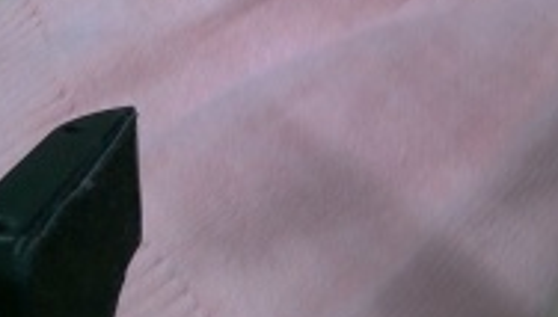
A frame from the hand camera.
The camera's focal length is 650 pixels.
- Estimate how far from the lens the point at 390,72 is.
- 16.3 centimetres.
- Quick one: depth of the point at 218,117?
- 17.1 centimetres.
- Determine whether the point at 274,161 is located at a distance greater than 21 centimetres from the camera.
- No.
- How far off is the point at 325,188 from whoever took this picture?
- 16.1 centimetres.
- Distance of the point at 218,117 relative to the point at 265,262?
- 4.0 centimetres.
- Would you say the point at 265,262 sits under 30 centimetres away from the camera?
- Yes.
